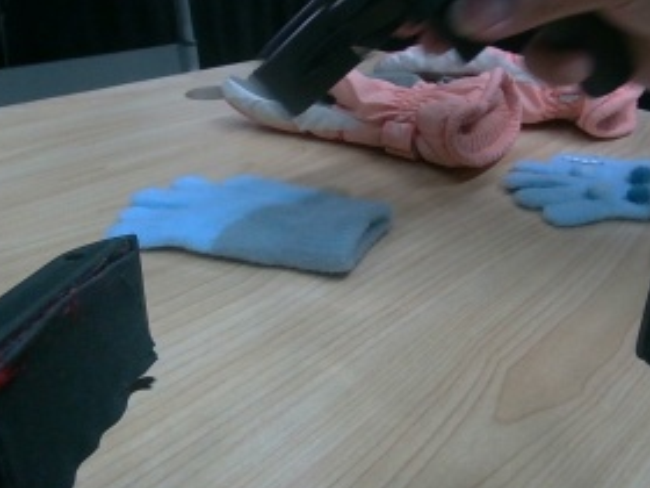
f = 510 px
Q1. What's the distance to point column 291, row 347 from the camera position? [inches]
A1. 7.4 in.

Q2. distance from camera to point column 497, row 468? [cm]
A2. 14.4 cm or so.

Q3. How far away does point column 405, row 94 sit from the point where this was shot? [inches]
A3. Roughly 12.9 in from the viewpoint.

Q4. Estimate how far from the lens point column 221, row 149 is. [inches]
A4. 14.0 in.

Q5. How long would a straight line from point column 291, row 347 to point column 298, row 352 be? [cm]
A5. The distance is about 0.4 cm.

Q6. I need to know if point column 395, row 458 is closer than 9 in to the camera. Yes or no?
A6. yes

